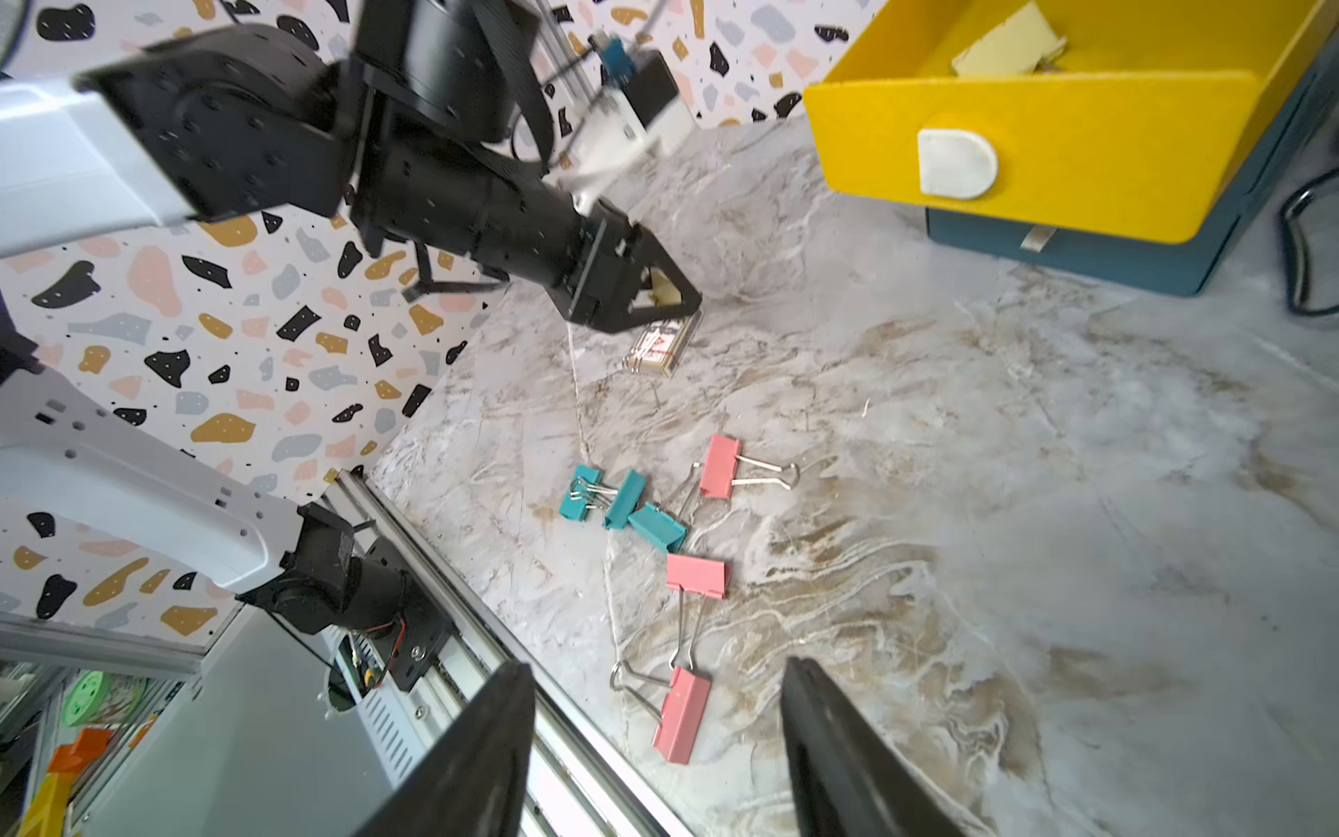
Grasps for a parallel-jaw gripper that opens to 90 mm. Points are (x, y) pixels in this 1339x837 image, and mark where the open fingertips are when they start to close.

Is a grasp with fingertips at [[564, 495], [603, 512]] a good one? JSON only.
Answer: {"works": true}

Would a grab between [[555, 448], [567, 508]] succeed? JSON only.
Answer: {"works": false, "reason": "finger_hits_object"}

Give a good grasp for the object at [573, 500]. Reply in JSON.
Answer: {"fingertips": [[578, 530], [593, 463]]}

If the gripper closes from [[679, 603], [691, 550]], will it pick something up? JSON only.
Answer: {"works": true}

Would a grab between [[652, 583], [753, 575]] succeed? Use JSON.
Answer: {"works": true}

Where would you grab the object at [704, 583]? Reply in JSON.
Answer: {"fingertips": [[693, 608], [706, 550]]}

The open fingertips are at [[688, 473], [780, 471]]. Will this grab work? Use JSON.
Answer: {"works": true}

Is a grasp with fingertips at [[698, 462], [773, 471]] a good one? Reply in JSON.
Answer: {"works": true}

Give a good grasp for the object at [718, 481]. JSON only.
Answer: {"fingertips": [[711, 519], [731, 425]]}

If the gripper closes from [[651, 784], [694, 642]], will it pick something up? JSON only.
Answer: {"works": true}

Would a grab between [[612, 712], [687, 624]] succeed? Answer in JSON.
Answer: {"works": false, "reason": "misses"}

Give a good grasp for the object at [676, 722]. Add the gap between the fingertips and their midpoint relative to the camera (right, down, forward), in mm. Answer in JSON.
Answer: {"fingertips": [[660, 778], [704, 656]], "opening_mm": 76, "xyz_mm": [17, 194, 326]}

